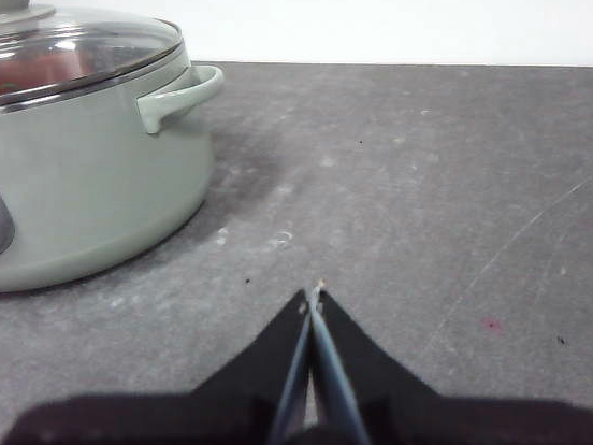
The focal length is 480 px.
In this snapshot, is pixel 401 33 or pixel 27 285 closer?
pixel 27 285

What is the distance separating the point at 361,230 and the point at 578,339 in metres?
0.162

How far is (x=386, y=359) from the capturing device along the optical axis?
3.65 inches

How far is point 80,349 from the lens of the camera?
0.298 m

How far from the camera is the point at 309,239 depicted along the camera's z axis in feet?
1.229

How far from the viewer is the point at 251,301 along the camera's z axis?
321 mm

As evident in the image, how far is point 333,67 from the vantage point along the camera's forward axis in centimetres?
75.1

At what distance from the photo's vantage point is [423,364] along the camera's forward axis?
26.7 cm

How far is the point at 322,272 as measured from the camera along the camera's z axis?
33.9 cm

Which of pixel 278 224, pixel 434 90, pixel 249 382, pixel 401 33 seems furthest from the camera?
pixel 401 33

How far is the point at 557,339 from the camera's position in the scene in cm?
27.3

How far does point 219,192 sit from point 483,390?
0.926 ft

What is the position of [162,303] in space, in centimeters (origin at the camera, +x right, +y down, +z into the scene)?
(-8.8, 5.4, 32.6)

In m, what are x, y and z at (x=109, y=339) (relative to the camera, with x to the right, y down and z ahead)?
(-0.114, 0.071, 0.303)

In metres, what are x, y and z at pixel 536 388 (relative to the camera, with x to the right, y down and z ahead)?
(0.123, 0.085, 0.248)

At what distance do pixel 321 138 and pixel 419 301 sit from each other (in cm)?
27.0

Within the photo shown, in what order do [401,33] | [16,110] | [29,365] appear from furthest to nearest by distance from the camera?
[401,33] > [29,365] > [16,110]

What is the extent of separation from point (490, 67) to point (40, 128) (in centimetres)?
61.3

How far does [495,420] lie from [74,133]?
11.28 inches

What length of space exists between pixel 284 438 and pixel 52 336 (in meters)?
0.267

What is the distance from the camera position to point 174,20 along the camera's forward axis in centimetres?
82.0

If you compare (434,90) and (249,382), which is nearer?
(249,382)

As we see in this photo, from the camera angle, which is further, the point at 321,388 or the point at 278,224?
the point at 278,224
